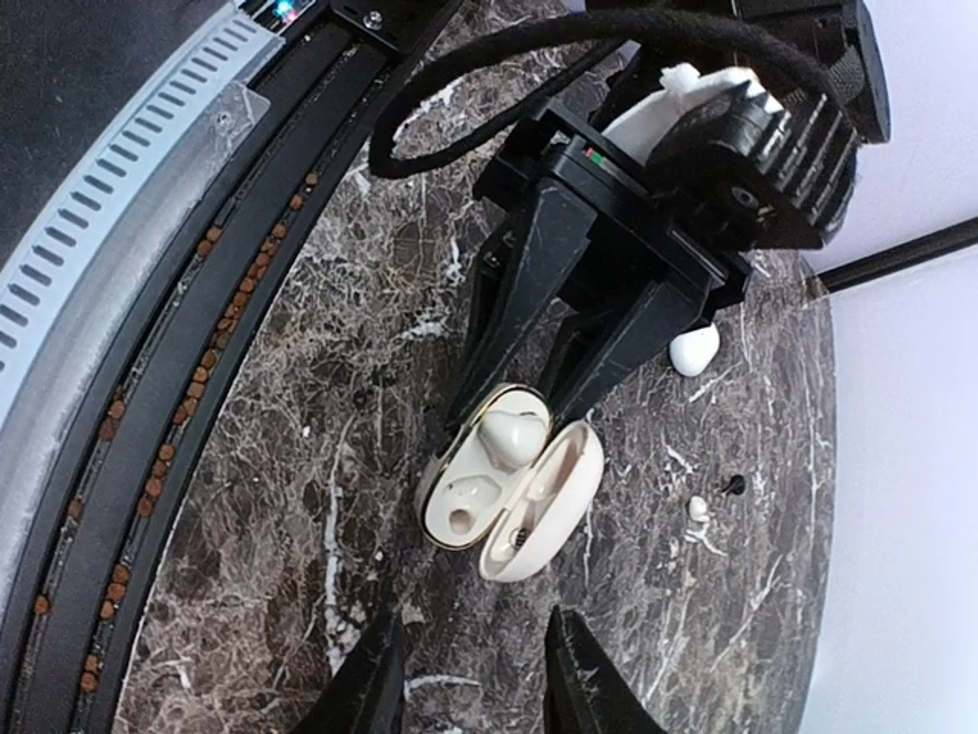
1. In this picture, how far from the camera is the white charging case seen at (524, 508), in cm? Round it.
It's about 15 centimetres away.
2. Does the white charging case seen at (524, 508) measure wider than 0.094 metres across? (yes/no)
no
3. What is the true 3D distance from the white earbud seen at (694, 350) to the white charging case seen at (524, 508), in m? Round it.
Somewhere around 0.30 metres.
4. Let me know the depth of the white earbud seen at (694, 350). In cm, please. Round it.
Approximately 40 centimetres.
